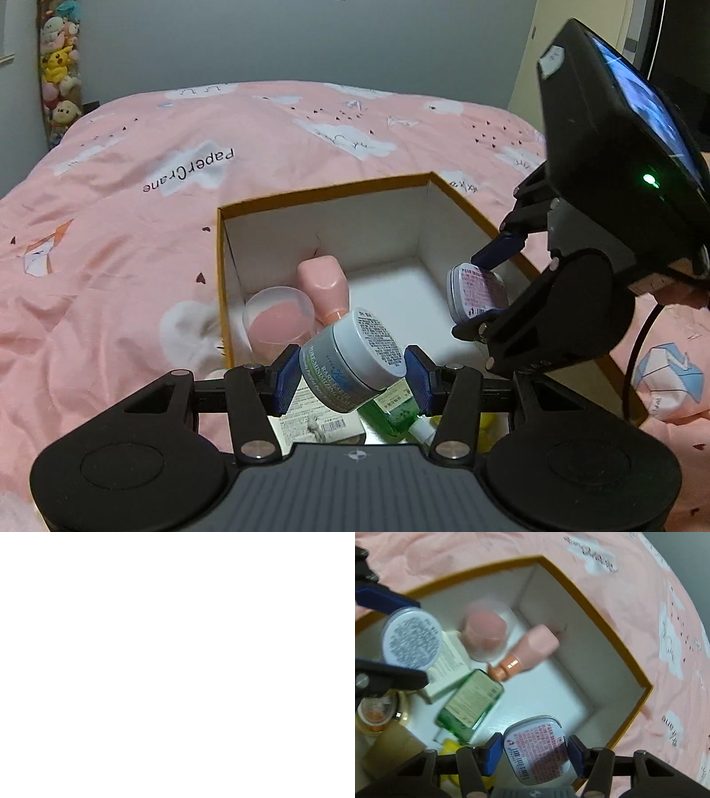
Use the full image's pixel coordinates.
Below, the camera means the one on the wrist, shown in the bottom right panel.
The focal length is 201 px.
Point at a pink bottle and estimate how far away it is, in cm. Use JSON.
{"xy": [529, 652], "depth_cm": 24.7}
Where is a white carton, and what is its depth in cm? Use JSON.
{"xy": [449, 666], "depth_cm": 21.0}
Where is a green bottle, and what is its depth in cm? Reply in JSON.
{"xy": [471, 702], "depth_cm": 20.8}
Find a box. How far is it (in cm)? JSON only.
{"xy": [592, 641], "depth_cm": 23.4}
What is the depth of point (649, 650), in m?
0.41
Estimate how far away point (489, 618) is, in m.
0.22
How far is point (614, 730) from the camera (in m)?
0.19
